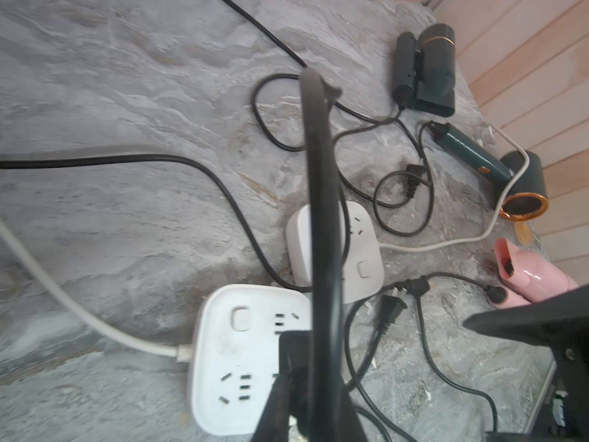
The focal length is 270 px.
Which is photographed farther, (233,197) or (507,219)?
(507,219)

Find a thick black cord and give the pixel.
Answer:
[250,237]

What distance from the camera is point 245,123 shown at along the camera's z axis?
297 millimetres

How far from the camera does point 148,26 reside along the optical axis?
0.279 meters

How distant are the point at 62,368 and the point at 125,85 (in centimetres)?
21.1

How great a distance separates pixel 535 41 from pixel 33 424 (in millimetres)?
863

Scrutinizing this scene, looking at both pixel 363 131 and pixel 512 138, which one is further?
pixel 512 138

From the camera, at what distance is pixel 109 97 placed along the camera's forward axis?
0.242m

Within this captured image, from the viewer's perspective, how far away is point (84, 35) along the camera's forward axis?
0.248m

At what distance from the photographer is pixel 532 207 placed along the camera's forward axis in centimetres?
46.9

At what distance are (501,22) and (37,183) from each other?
31.55 inches

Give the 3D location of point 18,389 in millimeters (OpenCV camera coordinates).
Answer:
(-162, 93, 167)

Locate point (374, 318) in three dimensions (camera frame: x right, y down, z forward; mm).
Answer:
(90, 102, 299)

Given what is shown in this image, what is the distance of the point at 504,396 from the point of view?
362mm

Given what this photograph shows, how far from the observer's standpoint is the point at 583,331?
5.52 inches

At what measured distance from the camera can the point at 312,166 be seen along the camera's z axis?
0.238 ft

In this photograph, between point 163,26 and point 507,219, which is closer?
point 163,26

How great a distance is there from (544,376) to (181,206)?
0.592 metres
